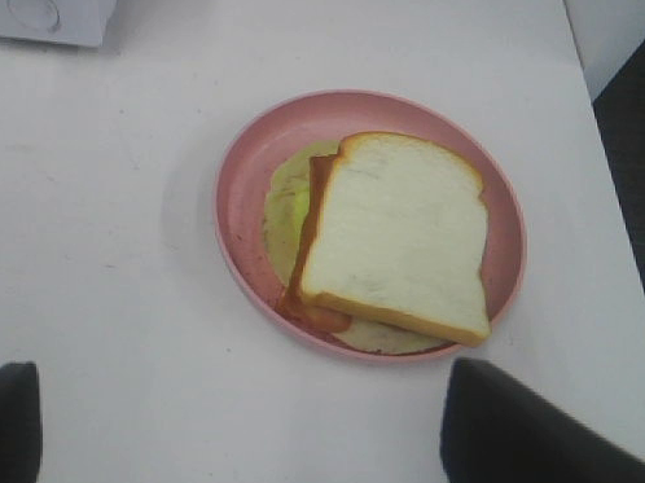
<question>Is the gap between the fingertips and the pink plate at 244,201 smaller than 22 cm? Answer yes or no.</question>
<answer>No.</answer>
